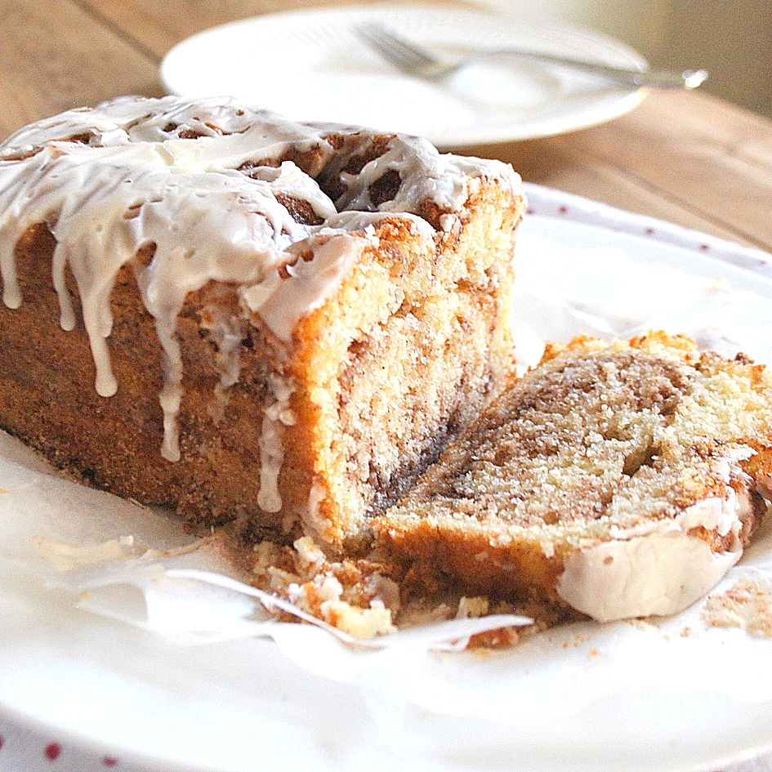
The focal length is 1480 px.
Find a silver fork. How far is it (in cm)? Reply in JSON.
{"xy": [444, 71], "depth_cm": 76.6}
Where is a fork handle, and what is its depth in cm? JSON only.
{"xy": [612, 71], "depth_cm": 73.8}
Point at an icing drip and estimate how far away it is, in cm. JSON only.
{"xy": [274, 444], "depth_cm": 45.2}
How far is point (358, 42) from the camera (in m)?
0.811
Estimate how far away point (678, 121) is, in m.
0.767
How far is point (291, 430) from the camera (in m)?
0.448
